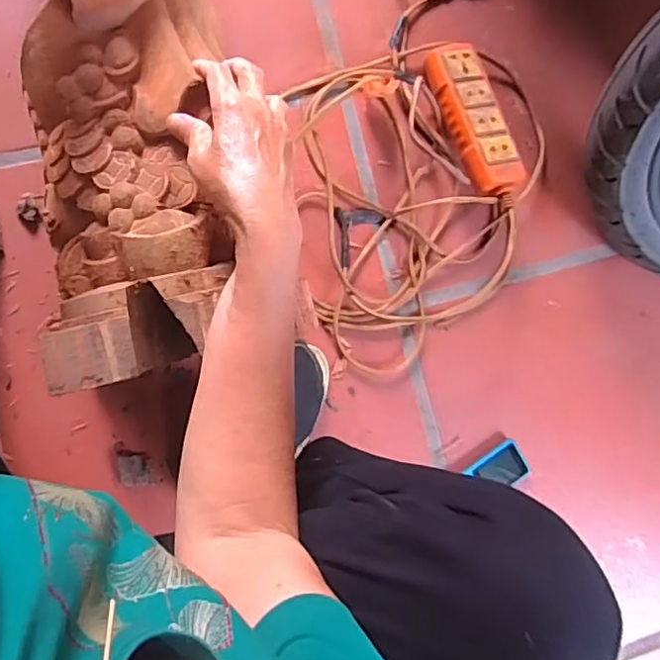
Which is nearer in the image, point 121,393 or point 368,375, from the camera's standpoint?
point 121,393

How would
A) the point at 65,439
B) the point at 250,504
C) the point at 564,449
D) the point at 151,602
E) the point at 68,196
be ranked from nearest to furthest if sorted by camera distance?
the point at 151,602, the point at 250,504, the point at 68,196, the point at 65,439, the point at 564,449

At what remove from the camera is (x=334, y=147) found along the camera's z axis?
2.408 feet

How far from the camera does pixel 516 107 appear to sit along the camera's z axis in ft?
2.688

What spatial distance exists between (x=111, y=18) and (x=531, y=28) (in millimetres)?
671

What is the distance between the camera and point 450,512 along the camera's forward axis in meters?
0.343

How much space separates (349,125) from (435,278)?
22.5 cm

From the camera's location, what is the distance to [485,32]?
2.690 ft

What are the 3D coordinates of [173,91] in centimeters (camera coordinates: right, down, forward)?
(-12.0, -18.2, 41.8)

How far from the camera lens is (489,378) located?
2.725ft

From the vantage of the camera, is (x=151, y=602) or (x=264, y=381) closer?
(x=151, y=602)

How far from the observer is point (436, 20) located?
79.2cm

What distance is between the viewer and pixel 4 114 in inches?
24.49

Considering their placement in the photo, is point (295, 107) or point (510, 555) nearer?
point (510, 555)

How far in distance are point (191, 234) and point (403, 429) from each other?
0.469 meters

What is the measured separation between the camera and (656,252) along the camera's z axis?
80.9cm

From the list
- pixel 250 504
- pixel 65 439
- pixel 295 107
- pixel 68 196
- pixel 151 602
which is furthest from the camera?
pixel 295 107

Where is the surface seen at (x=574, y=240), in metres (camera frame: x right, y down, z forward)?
(0.308, -0.122, 0.846)

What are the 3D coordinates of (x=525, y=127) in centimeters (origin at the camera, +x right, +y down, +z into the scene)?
(24.8, -27.2, 82.7)

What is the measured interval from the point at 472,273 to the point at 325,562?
0.514 m

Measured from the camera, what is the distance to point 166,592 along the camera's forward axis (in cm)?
30.5

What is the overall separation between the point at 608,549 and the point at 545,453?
162 mm

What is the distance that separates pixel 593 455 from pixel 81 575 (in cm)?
77.3
